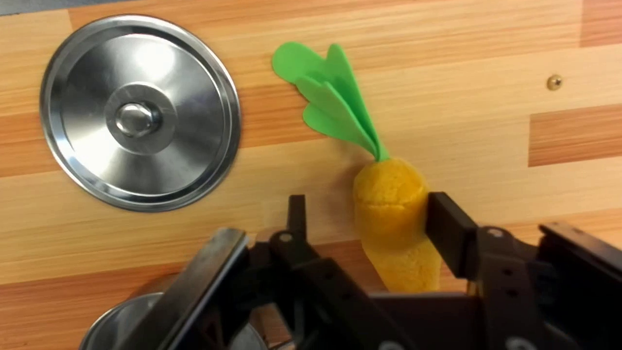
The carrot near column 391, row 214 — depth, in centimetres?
16.4 centimetres.
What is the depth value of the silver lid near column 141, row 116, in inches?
7.2 inches.
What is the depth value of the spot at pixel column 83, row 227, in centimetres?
19.6 centimetres.
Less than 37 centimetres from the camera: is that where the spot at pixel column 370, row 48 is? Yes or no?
Yes.
